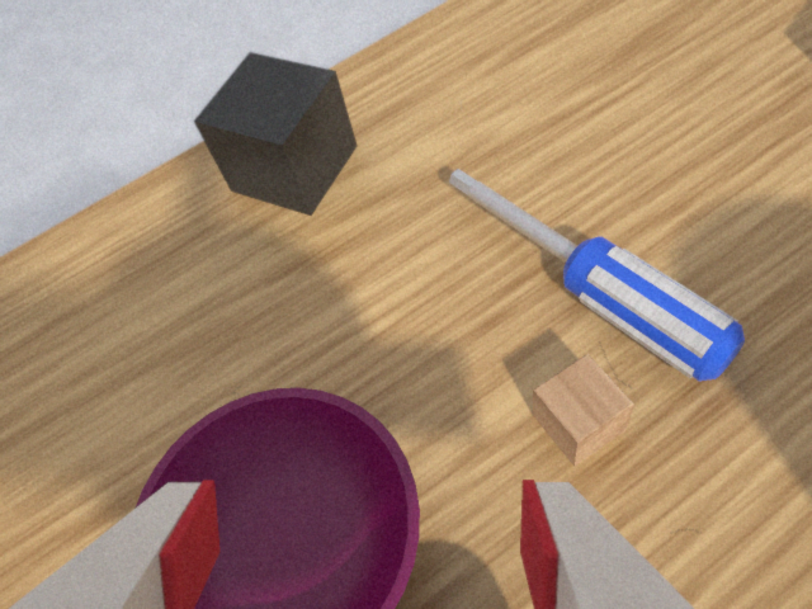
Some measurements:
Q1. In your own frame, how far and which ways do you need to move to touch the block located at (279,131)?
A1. left by 3.7 cm, then up by 7.5 cm, then forward by 12.2 cm

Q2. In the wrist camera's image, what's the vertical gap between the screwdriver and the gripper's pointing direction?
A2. up by 2.9 cm

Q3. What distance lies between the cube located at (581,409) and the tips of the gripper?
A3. 7.7 cm

